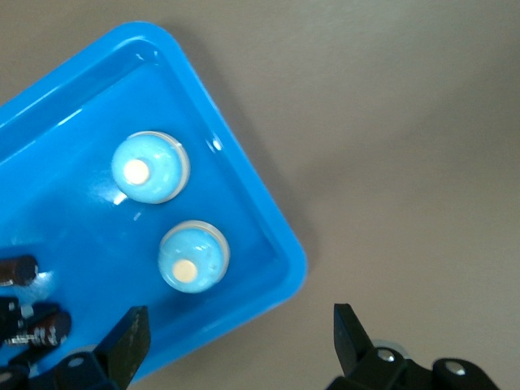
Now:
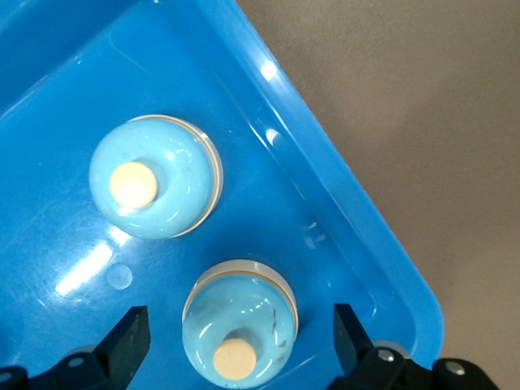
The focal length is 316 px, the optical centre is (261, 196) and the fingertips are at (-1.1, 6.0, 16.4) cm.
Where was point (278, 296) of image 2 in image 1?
[215, 242]
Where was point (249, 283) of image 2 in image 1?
[200, 233]
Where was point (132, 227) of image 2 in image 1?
[134, 194]
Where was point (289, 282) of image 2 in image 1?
[225, 235]
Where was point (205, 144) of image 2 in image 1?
[179, 150]
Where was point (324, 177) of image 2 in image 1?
[242, 176]
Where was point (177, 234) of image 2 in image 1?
[159, 202]
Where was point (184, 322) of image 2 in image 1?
[160, 250]
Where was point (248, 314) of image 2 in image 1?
[196, 249]
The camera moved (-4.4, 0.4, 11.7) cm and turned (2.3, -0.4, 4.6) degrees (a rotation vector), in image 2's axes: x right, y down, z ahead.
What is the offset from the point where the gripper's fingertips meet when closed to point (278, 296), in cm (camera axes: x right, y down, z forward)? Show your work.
Match in image 1: (215, 242)
Lens distortion: small
Without the rotation = (215, 242) rotated by (-2.3, 0.4, -4.6) degrees = (221, 258)
Parallax in x = 221 − 278 = -57 px
Pixels from centre = 221 − 261 = -40 px
Depth = (focal length × move right − pixels from centre × move ahead) / parallax = (316 × (-4.4) − (-40) × 11.7) / (-57) = (-1390.4 − (-468)) / (-57) = -922.4 / (-57) = 16.2 cm
Right of the camera = (x − centre x) × depth / focal length = (278 − 261) × 16.2 / 316 = 0.9 cm
Down from the camera = (y − centre y) × depth / focal length = (296 − 196) × 16.2 / 316 = 5.1 cm
Offset = (right, down, depth) − fingertips = (0.9, 5.1, 16.2) − (-1.1, 6.0, 16.4) = (2.0, -0.9, -0.2) cm
Between the fingers? yes
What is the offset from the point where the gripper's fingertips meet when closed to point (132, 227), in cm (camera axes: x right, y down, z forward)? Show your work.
Match in image 1: (134, 194)
Lens distortion: small, but the parallax is too slight for a reliable depth
Depth ≈ 14.4 cm
Right of the camera = (x − centre x) × depth / focal length = (132 − 261) × 14.4 / 316 = -5.9 cm
Down from the camera = (y − centre y) × depth / focal length = (227 − 196) × 14.4 / 316 = 1.4 cm
Offset = (right, down, depth) − fingertips = (-5.9, 1.4, 14.4) − (-1.1, 6.0, 16.4) = (-4.8, -4.6, -2.0) cm
Between the fingers? no
